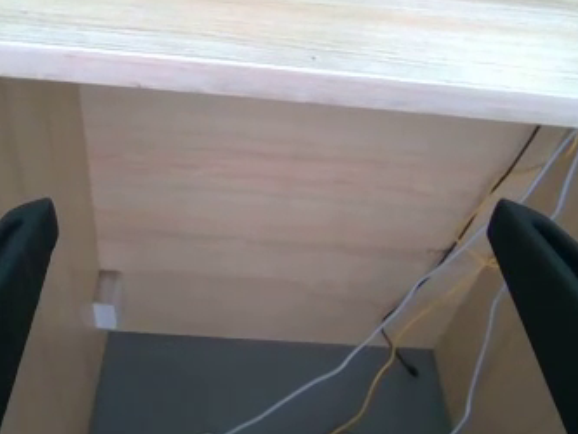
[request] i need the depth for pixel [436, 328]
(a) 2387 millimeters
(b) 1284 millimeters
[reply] (b) 1284 millimeters
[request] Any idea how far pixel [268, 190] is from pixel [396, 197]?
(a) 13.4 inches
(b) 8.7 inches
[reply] (b) 8.7 inches
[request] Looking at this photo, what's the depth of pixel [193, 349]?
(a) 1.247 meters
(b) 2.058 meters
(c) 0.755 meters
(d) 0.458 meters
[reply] (a) 1.247 meters
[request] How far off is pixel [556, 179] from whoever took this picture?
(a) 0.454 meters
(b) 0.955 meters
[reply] (b) 0.955 meters
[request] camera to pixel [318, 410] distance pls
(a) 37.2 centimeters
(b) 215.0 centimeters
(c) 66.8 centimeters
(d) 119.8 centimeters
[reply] (d) 119.8 centimeters
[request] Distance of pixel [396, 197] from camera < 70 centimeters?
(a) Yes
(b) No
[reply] (b) No
